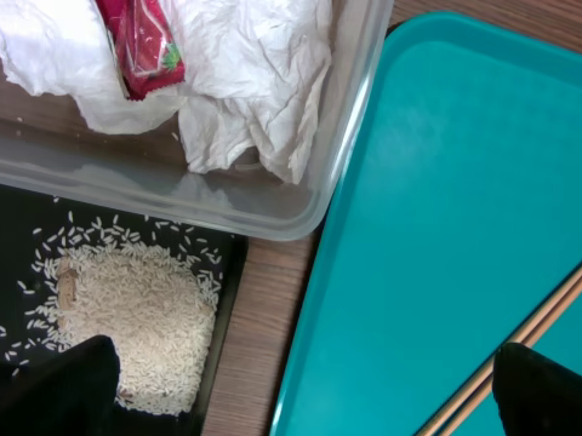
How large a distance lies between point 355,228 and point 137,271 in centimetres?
15.6

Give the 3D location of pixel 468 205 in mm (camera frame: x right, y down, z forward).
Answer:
(131, -9, 285)

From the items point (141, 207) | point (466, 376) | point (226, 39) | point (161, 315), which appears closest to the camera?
point (141, 207)

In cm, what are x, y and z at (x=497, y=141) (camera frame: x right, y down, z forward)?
(14.9, -5.6, 27.7)

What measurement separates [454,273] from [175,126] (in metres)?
0.227

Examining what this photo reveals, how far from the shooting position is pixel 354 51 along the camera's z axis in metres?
0.178

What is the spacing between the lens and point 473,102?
0.271 meters

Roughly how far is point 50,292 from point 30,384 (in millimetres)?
241

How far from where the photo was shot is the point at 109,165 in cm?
23.5

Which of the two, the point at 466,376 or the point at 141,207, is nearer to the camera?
the point at 141,207

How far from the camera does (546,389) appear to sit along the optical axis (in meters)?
0.073

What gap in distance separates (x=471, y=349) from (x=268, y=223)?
8.92 inches

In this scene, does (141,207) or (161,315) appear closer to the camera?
(141,207)

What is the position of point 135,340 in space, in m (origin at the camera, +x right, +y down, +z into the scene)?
(-0.112, 0.089, 0.287)

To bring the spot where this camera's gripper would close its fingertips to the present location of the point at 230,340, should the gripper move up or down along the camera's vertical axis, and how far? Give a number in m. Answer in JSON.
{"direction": "down", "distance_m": 0.058}

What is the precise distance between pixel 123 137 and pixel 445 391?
12.26 inches

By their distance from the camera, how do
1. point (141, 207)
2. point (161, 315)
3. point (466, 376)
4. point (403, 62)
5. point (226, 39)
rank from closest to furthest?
point (141, 207)
point (226, 39)
point (403, 62)
point (161, 315)
point (466, 376)

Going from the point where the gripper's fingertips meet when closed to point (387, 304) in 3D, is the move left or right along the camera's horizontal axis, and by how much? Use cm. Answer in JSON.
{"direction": "right", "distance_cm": 7.0}

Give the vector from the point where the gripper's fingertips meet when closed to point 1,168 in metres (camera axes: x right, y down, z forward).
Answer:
(-0.125, -0.055, 0.075)

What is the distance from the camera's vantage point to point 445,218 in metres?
0.286

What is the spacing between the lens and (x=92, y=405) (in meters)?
0.087

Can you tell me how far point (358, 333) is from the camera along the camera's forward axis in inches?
11.82

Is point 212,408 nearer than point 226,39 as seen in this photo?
No

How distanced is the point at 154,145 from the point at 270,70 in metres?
0.093

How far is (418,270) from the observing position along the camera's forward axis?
0.960 feet

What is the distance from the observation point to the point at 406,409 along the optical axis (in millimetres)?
317

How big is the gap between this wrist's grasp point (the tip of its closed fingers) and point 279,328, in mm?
208
